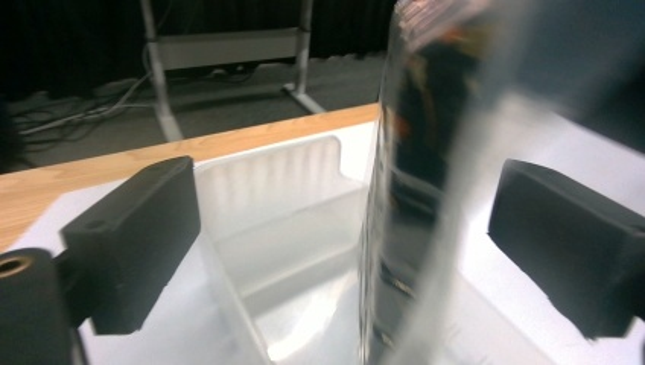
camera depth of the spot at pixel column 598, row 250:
65 mm
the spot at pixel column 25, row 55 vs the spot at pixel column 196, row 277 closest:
the spot at pixel column 196, row 277
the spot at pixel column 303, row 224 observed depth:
240 mm
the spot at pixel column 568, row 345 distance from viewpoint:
244 mm
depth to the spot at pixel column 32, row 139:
1427 mm
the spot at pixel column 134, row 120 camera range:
1632 mm
